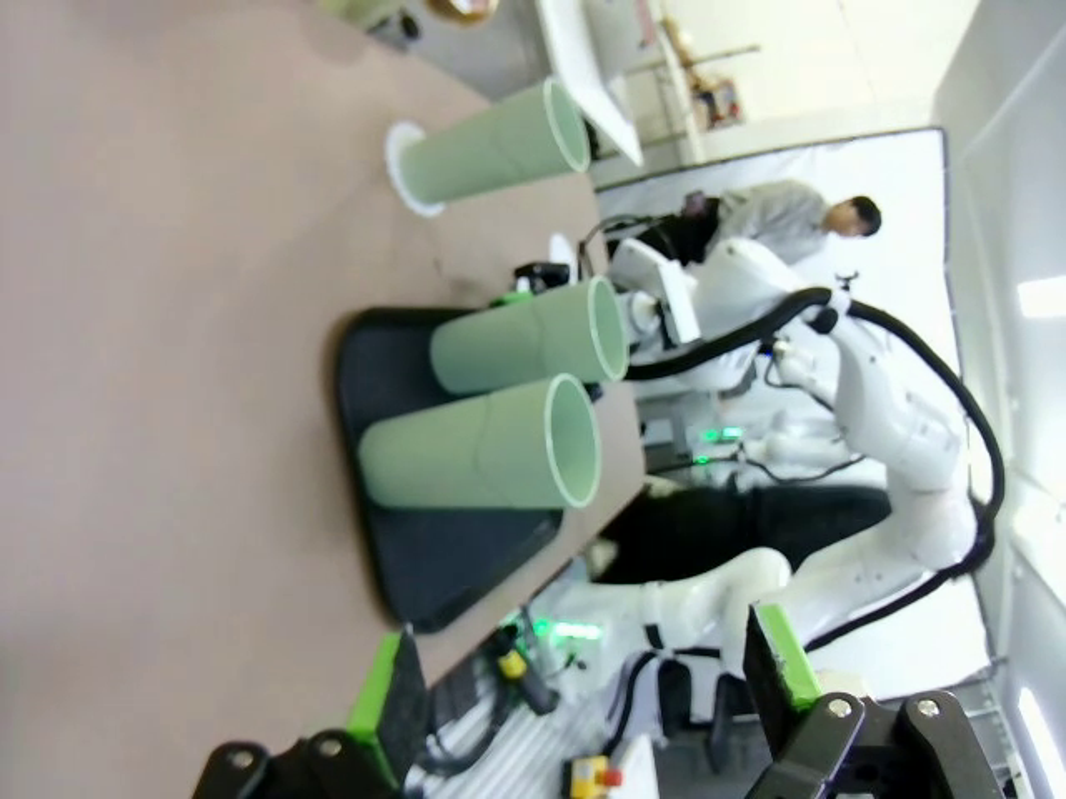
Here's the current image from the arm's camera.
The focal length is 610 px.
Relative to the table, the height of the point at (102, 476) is 0 centimetres.
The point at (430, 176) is 3 centimetres above the table.
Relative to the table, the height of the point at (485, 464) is 12 centimetres.
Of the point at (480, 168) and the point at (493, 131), the point at (493, 131) is higher.
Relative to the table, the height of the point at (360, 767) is 24 centimetres.
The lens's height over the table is 31 centimetres.
